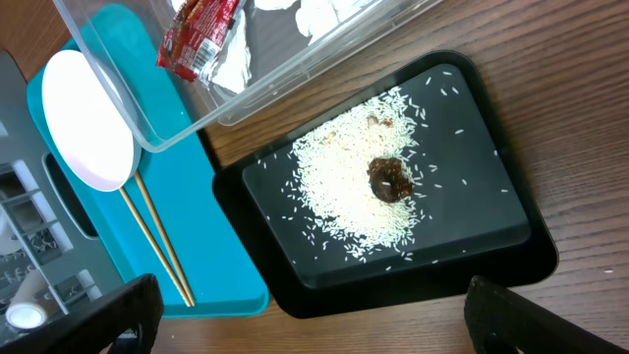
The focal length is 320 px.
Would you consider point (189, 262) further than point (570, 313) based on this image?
Yes

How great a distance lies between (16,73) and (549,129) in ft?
2.264

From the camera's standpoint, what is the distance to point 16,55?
481 millimetres

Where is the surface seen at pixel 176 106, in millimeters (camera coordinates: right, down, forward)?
(-158, -81, 373)

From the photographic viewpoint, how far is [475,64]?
239 mm

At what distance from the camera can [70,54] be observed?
1.302 feet

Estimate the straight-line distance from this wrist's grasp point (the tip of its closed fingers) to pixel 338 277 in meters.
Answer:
0.281

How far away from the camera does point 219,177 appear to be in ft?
1.137

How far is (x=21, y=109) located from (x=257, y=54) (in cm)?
43.2

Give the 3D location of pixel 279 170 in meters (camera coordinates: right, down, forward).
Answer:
(-0.034, -0.005, 0.344)

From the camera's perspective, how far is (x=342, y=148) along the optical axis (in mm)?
303

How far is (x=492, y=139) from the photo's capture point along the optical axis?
0.250 meters

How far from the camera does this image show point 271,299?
0.422m

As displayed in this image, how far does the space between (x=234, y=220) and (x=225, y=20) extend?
20.5 centimetres

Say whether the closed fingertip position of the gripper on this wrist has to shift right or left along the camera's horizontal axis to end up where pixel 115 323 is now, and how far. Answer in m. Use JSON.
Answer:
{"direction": "left", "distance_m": 0.046}

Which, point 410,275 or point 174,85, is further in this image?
point 174,85

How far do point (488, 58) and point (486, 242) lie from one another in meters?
0.154

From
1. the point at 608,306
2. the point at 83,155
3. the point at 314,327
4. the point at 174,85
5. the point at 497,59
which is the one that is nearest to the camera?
the point at 497,59

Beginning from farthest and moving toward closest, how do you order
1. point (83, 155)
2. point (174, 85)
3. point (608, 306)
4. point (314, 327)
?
point (83, 155), point (314, 327), point (174, 85), point (608, 306)

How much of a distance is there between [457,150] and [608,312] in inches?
7.06

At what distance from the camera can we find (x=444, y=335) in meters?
0.331

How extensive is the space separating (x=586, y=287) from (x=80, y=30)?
1.519 feet

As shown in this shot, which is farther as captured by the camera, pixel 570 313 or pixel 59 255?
pixel 59 255

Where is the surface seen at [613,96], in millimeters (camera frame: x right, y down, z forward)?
(203, -53, 213)

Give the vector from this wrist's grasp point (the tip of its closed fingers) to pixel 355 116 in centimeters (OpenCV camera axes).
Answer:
(4.0, -8.8, 19.3)

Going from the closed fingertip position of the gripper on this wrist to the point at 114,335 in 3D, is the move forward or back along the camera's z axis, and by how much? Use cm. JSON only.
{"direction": "back", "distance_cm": 2.1}

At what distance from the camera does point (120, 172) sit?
44.6 cm
